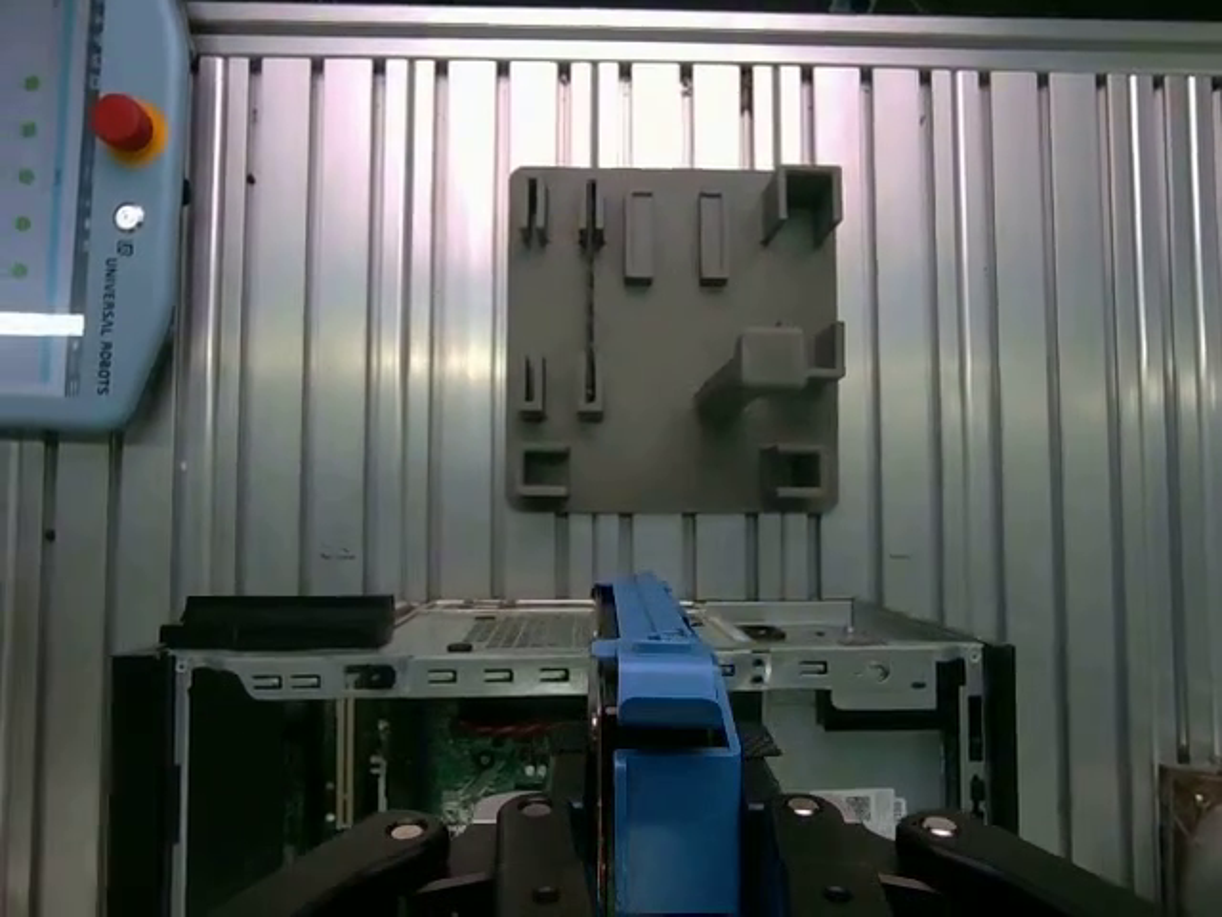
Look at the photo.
Would a gripper moving from the disk at (650, 652) to the control tablet at (86, 213) need to go rightward in the frame? No
A laser rangefinder at the camera fires one pulse that strikes both the disk at (650, 652) and the control tablet at (86, 213). Does the reflection off the disk at (650, 652) come back later? No
Scanning the photo from the right edge inward, does the disk at (650, 652) show up earlier than the control tablet at (86, 213)? Yes
A helper must lay a rope straight from the camera to one object. Which requires the shortest rope, the control tablet at (86, 213) or the disk at (650, 652)? The disk
